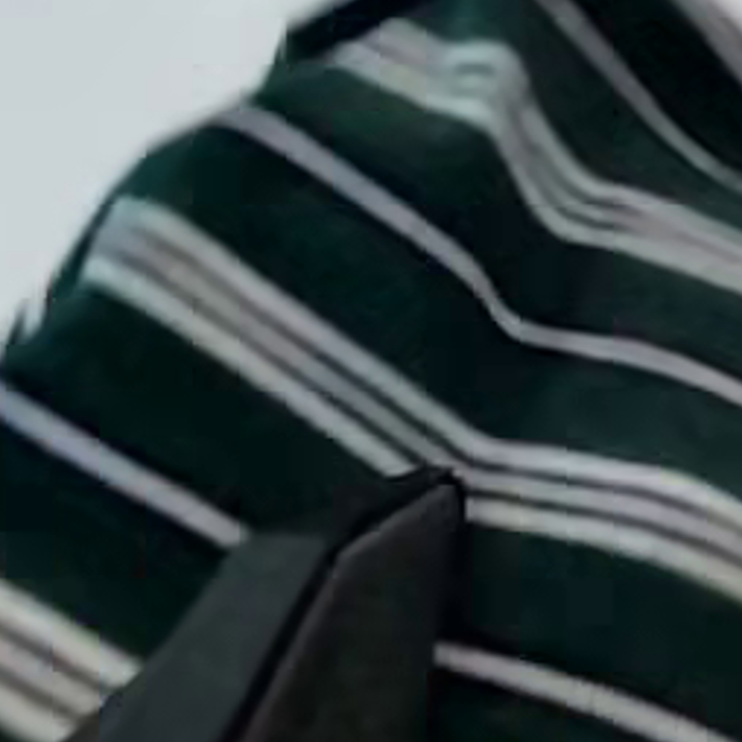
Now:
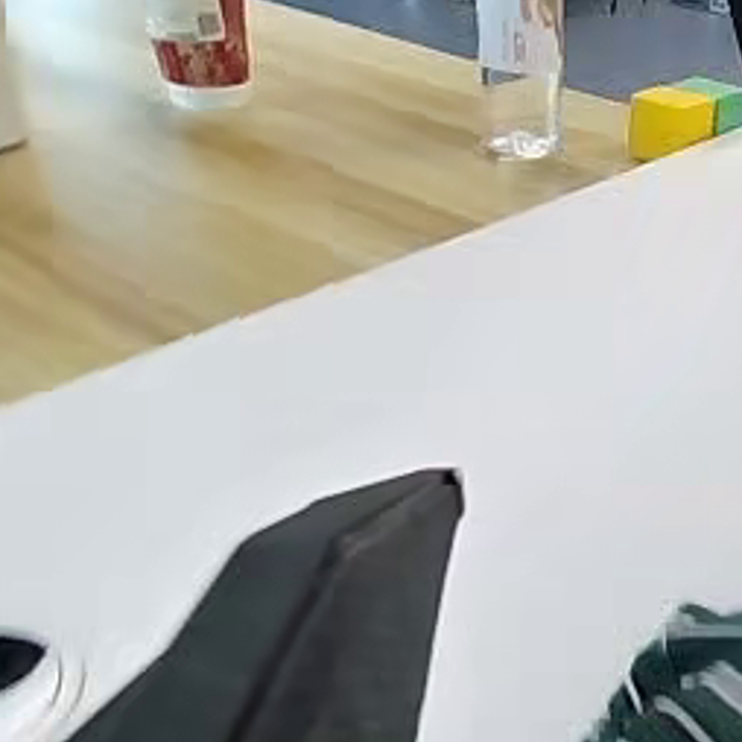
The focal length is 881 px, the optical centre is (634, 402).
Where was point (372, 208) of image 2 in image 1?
out of view
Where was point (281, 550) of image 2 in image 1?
on the gripper
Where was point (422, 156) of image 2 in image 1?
out of view
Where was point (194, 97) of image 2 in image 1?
out of view
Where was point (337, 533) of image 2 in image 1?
on the gripper
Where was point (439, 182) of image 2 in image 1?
out of view
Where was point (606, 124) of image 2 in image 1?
out of view
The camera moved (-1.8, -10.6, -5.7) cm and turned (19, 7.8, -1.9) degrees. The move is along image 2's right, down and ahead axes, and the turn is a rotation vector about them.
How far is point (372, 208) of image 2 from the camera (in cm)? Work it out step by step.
Match in image 1: out of view, so can't triangulate
Depth by eye ≈ 56.3 cm
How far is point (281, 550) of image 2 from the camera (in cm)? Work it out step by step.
Match in image 1: it moves with the camera, so can't triangulate
Depth by eye ≈ 7.3 cm
